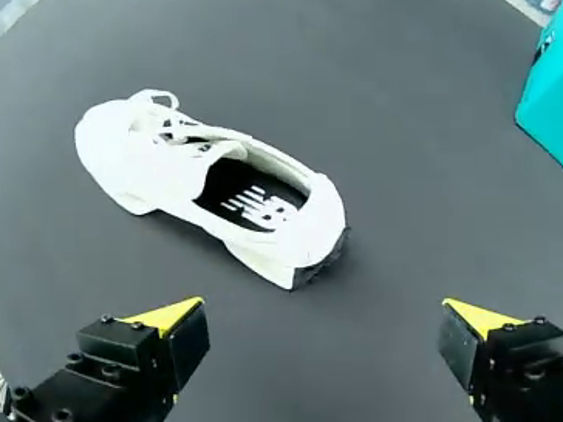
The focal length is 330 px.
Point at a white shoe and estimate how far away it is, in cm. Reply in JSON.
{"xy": [149, 161], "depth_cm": 21.5}
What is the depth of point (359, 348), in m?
0.267
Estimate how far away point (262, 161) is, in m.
0.238
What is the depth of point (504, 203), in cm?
33.1
